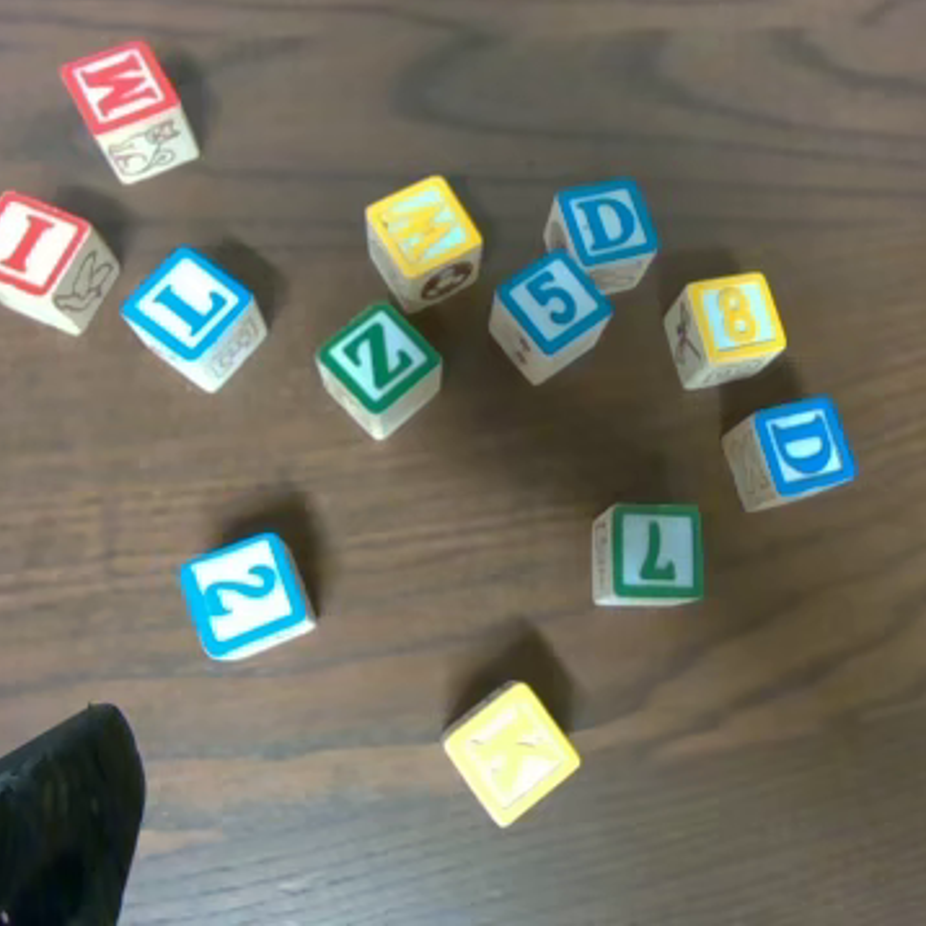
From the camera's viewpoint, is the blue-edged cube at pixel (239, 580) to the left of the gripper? yes
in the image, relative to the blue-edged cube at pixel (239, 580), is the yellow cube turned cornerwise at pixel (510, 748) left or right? right
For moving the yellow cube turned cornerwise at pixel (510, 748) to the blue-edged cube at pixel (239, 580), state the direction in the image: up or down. up
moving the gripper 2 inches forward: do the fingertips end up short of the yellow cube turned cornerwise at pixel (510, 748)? yes
